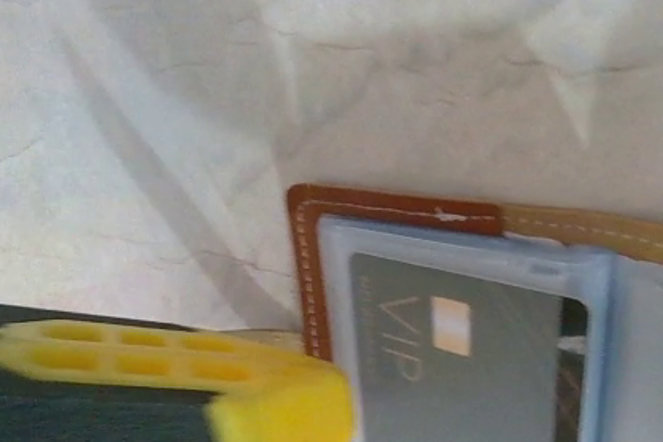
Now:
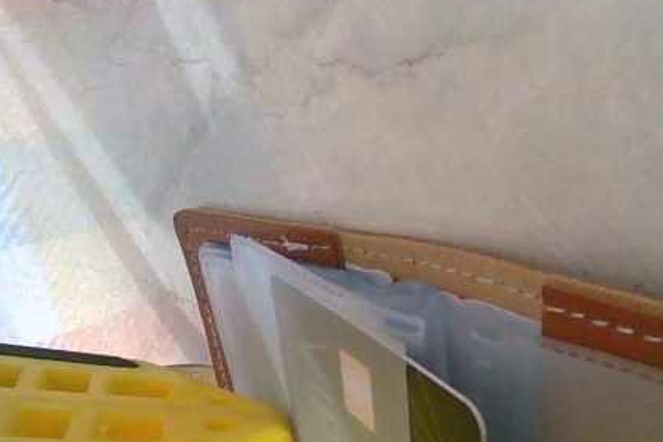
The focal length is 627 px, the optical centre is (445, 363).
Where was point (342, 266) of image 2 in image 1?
[502, 234]
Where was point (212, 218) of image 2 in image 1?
[339, 192]
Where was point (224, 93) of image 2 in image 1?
[384, 79]
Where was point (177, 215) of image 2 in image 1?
[293, 188]
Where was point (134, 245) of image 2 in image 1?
[205, 217]
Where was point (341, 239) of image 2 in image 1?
[503, 211]
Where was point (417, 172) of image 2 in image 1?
[601, 158]
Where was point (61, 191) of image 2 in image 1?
[105, 161]
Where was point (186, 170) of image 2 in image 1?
[309, 147]
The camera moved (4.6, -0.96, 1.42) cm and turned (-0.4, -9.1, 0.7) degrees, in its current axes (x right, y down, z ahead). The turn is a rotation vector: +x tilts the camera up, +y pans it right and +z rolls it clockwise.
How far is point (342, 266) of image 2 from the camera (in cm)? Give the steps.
In image 1: (502, 234)
Lens distortion: small
With the camera's turn undone = (502, 234) rotated by (0.4, 9.1, -0.7) degrees = (603, 224)
Parallax in x = 603 - 342 = 261 px
Pixels from centre = 603 - 445 = 158 px
Depth = (focal length × move right - pixels from centre × move ahead) / parallax = (627 × 4.6 - 158 × 1.42) / 261 = (2884.2 - 224.36) / 261 = 2659.84 / 261 = 10.2 cm
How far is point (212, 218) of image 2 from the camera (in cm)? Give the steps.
In image 1: (339, 192)
Lens distortion: small
With the camera's turn undone = (339, 192) rotated by (0.4, 9.1, -0.7) degrees = (437, 190)
Parallax in x = 437 - 212 = 225 px
Pixels from centre = 437 - 445 = -8 px
Depth = (focal length × move right - pixels from centre × move ahead) / parallax = (627 × 4.6 - (-8) × 1.42) / 225 = (2884.2 - (-11.36)) / 225 = 2895.56 / 225 = 12.9 cm
